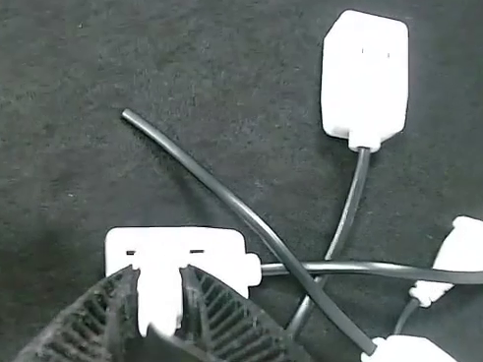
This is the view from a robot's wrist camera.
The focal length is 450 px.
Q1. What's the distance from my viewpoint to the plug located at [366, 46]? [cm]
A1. 17.7 cm

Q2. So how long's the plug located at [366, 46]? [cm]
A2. 5.7 cm

